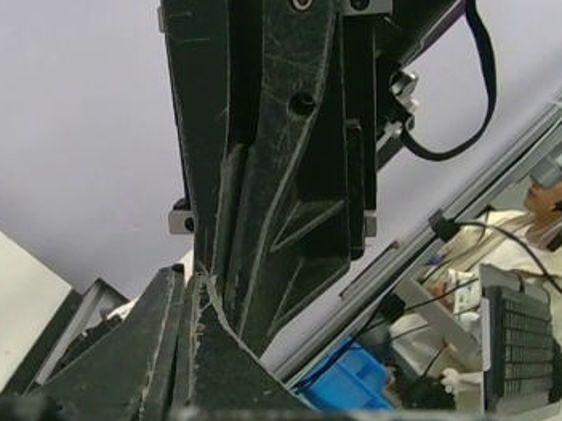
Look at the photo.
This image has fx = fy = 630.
**Estimate the distance between the camera and point 53,186. Use cm. Just the number.**
85.6

**Please report the distance between the lens and point 42,295. Use cm. Just the number.**
78.7

**Point 159,40 and point 152,311: which is further from the camera?**
point 159,40

**How far is point 322,327 beyond point 244,295 as seen from the camera? Use cm. Just the number.**
73.1

